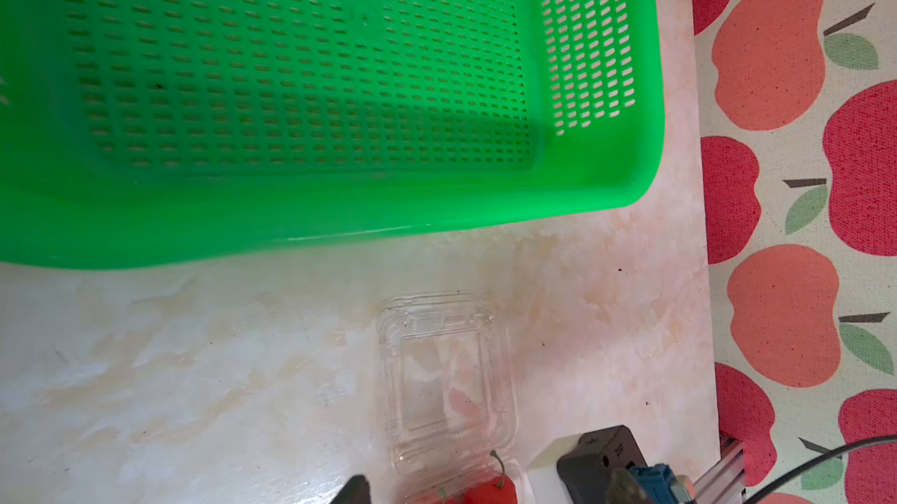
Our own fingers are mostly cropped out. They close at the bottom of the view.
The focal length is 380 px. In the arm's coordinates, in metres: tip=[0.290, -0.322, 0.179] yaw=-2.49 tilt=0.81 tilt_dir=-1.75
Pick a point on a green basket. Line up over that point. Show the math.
Green basket: pixel (299, 218)
Going straight down, the gripper lands at: (315, 379)
Offset right in the image ≈ -0.030 m
Offset up in the image ≈ 0.071 m
Image right, in the arm's axes = (cos(yaw), sin(yaw)) = (cos(-2.49), sin(-2.49)) = (-0.795, -0.606)
Image up, in the arm's axes = (-sin(yaw), cos(yaw)) = (0.606, -0.795)
Move = offset right · image right + offset up · image up = -0.030 · (-0.795, -0.606) + 0.071 · (0.606, -0.795) = (0.067, -0.038) m
New position = tip + move = (0.290, -0.322) + (0.067, -0.038) = (0.357, -0.360) m
Length of the move = √(0.067² + (-0.038)²) = 0.077 m
Lined up already (within 0.02 m)? 0.077 ≥ 0.02, so no
